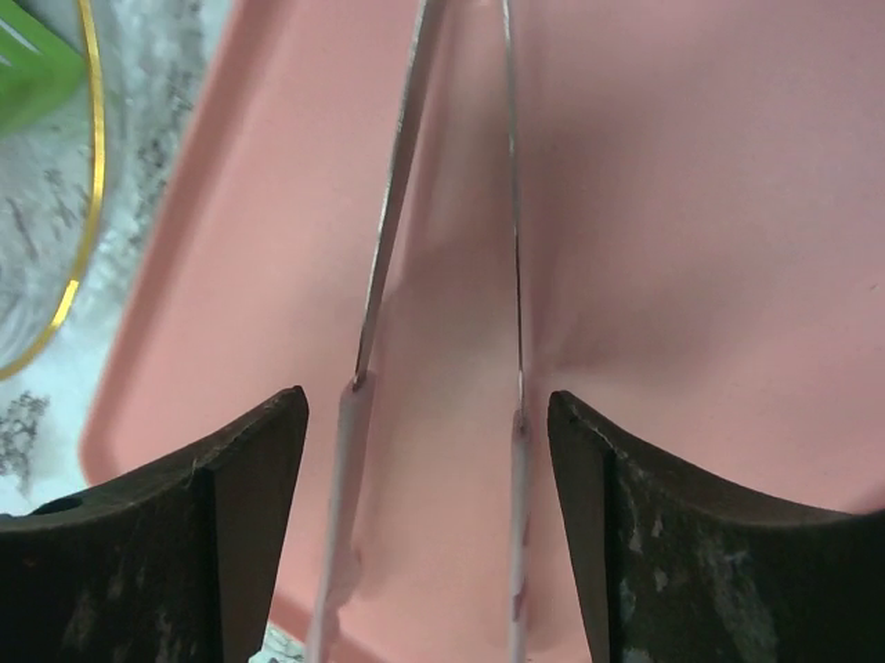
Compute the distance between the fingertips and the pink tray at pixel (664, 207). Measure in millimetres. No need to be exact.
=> 80 mm
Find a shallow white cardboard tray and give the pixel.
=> I don't see a shallow white cardboard tray.
